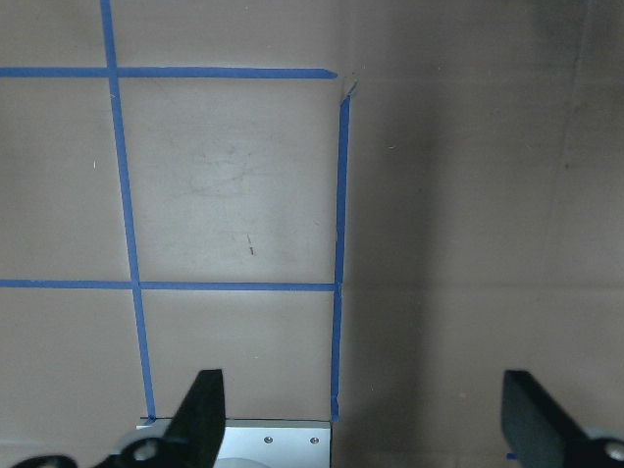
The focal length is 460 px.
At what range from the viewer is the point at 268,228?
1.565ft

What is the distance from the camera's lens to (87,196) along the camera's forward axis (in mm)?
471

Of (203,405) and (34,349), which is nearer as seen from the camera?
(203,405)

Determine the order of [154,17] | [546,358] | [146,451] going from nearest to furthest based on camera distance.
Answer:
[146,451] < [154,17] < [546,358]

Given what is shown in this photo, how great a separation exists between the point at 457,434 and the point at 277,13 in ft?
1.663

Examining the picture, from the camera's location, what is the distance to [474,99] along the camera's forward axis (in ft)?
1.425

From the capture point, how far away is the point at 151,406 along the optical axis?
1.788 ft

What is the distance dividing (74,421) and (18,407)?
0.219 ft

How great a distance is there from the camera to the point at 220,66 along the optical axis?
1.417ft

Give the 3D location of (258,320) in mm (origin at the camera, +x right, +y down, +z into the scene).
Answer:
(-59, 95, 509)

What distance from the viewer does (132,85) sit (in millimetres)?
438

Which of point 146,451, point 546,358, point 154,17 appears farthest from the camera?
point 546,358

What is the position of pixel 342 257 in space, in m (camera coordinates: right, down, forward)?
(0.033, 0.025, 0.485)

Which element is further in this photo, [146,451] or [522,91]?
[522,91]

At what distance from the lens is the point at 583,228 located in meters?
0.469

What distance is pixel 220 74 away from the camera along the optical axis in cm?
43.3

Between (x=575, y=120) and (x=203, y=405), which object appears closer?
(x=203, y=405)

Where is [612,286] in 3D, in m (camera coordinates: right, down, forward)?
(0.325, 0.057, 0.488)

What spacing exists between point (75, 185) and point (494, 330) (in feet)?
1.544

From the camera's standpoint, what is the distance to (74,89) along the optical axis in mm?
440

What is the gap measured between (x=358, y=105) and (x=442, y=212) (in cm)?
13.8

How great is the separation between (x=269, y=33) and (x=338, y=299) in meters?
0.276

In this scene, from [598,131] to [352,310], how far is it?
11.98 inches
